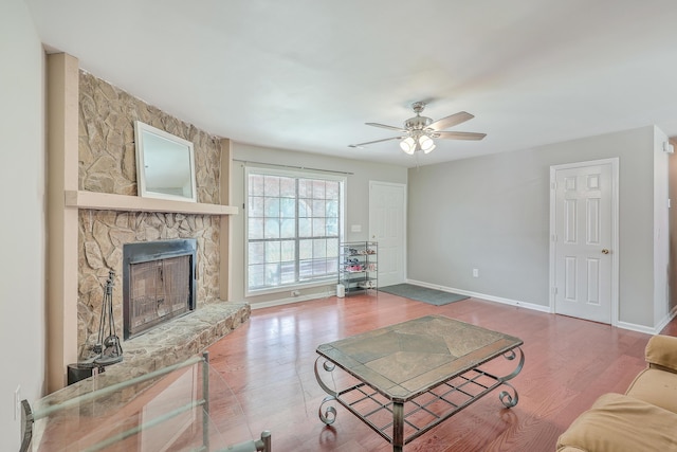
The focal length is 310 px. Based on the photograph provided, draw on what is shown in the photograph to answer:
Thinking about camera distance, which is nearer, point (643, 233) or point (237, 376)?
point (237, 376)

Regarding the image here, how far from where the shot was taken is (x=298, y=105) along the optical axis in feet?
9.95

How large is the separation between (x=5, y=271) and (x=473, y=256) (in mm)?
5649

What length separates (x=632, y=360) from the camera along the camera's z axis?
9.79ft

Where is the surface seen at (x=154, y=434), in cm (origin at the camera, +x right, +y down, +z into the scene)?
(-88, 100, 151)

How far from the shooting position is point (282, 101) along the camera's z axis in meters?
2.93

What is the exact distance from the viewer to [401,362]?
190cm

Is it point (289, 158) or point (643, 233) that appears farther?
point (289, 158)

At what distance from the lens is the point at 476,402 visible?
2.31m

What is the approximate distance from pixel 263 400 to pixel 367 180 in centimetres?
439

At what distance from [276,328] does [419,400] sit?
208cm

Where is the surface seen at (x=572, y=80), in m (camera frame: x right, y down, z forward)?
(1.85, -1.14, 2.47)

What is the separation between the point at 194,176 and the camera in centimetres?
372

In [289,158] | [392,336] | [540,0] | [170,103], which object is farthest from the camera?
[289,158]

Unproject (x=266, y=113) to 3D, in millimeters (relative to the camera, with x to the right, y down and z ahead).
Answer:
(-758, -1172, 3277)

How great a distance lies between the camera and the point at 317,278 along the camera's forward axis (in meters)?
5.41

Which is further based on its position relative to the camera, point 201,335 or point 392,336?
point 201,335

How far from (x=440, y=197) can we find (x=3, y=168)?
5762 millimetres

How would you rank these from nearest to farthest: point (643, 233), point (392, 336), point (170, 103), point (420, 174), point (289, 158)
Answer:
point (392, 336), point (170, 103), point (643, 233), point (289, 158), point (420, 174)

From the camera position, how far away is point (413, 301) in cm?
519

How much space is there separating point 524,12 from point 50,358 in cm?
359

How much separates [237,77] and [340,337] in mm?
2812

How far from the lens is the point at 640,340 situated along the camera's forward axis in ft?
11.4
